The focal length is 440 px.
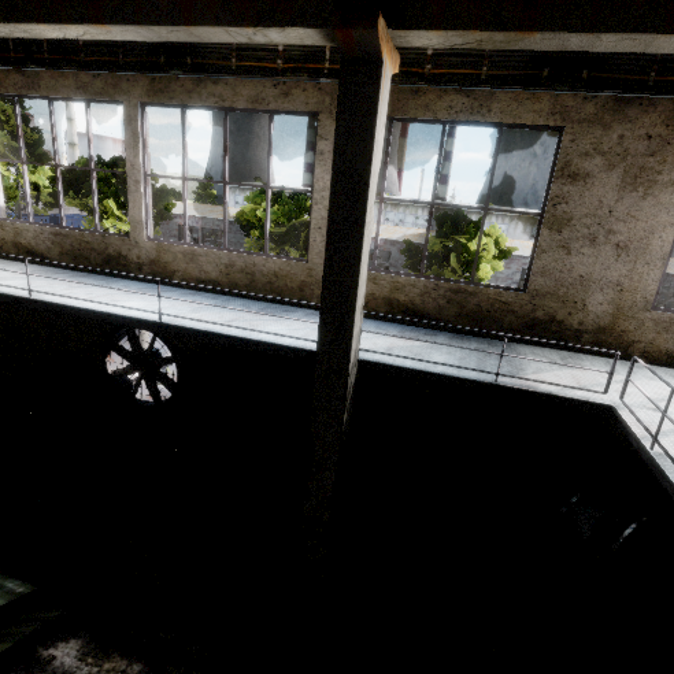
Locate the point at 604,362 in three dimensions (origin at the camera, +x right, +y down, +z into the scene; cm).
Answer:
(452, 45, 727)

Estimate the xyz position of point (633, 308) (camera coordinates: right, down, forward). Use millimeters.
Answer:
(4976, -447, 7272)

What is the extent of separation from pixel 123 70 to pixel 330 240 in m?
6.59

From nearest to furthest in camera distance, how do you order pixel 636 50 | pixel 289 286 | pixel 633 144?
pixel 636 50
pixel 633 144
pixel 289 286

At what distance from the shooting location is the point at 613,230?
7.12 m

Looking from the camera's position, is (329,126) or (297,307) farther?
(297,307)

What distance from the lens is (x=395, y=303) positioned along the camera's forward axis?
842cm

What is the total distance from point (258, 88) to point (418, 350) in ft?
18.3

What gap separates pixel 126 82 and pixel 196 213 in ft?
86.3

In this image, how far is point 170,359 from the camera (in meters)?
10.2

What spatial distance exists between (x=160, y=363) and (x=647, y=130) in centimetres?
1023

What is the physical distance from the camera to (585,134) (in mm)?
6951

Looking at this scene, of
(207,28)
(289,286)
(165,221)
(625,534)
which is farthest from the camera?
(165,221)

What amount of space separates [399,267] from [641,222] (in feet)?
74.9

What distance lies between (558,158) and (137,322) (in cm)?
731

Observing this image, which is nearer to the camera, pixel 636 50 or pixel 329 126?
pixel 636 50

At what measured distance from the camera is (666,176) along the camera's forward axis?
676 centimetres

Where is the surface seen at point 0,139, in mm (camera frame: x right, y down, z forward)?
(-21740, -12645, 29811)

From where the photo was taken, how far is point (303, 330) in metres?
7.35

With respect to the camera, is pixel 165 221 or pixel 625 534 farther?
pixel 165 221

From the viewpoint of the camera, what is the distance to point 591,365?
23.1 ft

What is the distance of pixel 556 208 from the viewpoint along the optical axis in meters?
7.29

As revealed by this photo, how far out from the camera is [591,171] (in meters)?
7.03
